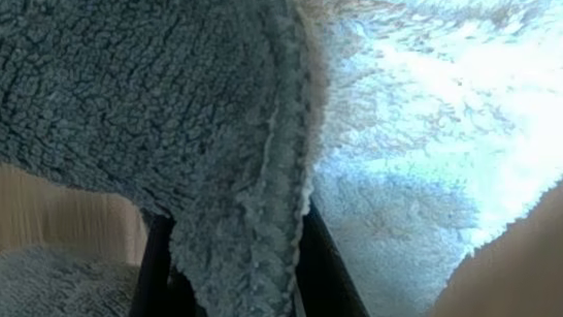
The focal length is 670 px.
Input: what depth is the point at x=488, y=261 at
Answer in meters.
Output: 0.505m from the camera.
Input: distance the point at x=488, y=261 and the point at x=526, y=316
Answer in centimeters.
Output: 6.9cm
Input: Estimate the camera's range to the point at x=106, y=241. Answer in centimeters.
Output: Around 45.1cm.
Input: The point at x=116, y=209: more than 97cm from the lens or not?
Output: no
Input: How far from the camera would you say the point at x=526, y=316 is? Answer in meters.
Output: Its depth is about 0.537m.
